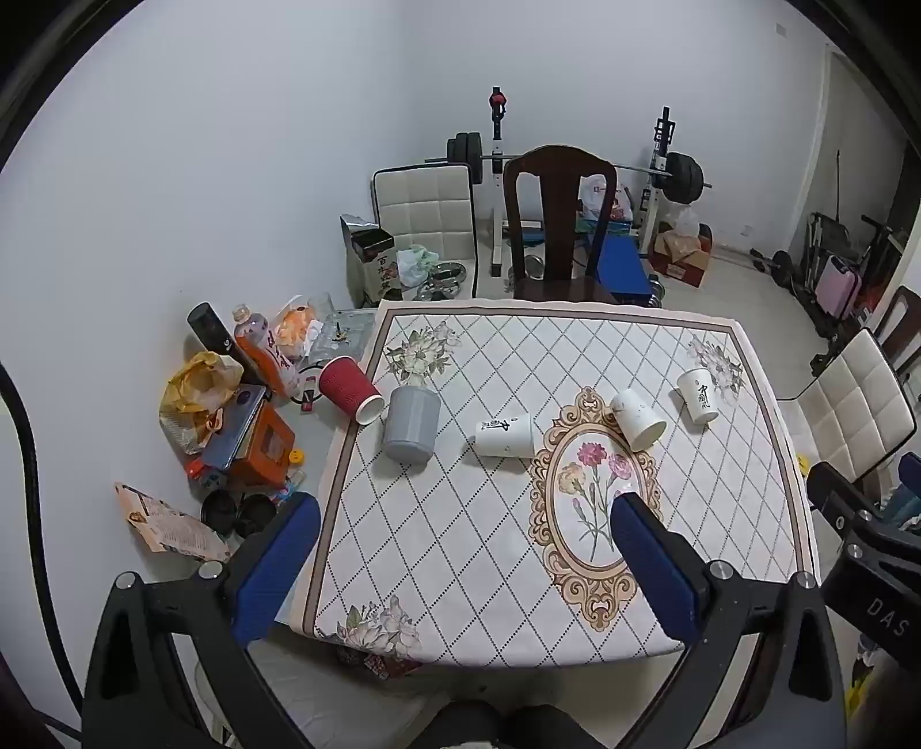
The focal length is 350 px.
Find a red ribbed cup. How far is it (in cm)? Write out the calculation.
Position in the image: (350, 390)
Endpoints: (327, 363), (372, 421)
Span in pixels = √((372 − 327)² + (421 − 363)²) = 73 px
Real span ≈ 12.6 cm
Depth = focal length × real span ÷ span in pixels = 350 × 12.6 ÷ 73 = 60.4 cm
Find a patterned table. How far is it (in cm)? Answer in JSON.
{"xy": [460, 536], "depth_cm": 46.5}
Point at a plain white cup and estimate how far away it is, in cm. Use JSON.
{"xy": [637, 419], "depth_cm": 48.6}
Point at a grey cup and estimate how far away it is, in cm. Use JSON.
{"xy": [411, 424], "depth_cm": 50.1}
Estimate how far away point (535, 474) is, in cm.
51.2
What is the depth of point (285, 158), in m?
0.664
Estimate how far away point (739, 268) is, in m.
1.971
